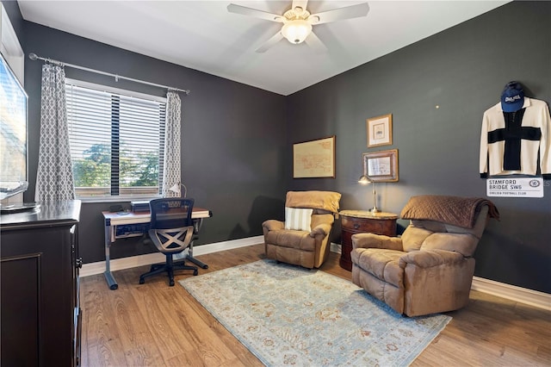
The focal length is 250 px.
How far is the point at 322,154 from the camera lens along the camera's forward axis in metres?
4.28

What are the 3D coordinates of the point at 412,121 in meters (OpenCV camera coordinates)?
(1.74, -0.78, 3.16)

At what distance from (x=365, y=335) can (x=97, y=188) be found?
333 cm

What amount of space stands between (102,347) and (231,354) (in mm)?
900

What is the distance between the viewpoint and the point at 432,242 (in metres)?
2.37

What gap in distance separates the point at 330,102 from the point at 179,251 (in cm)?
321

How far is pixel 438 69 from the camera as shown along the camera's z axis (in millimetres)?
2928

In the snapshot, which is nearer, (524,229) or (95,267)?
(524,229)

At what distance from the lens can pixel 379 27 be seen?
9.07 ft

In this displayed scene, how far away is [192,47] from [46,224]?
9.86 feet

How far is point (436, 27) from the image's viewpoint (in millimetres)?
2814

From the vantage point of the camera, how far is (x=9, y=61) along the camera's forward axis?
243cm

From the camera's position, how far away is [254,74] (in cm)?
401

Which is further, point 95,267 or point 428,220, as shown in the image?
point 95,267

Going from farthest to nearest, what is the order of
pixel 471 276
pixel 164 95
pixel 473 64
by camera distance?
pixel 164 95 → pixel 473 64 → pixel 471 276

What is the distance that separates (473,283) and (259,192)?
3218 millimetres

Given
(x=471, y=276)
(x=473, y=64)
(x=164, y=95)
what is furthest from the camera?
(x=164, y=95)

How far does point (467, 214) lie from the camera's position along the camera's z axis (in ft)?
7.25

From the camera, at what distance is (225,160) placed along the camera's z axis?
4164 mm

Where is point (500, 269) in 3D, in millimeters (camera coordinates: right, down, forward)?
(2265, 862, 2504)

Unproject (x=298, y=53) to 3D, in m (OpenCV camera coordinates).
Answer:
(0.31, -1.75, 3.36)

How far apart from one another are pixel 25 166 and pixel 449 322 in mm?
3575

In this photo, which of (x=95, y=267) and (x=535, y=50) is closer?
(x=535, y=50)
